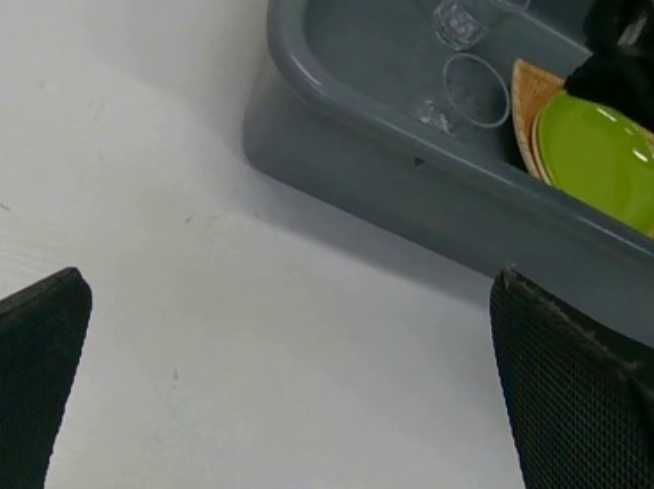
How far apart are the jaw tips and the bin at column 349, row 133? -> 261 millimetres.
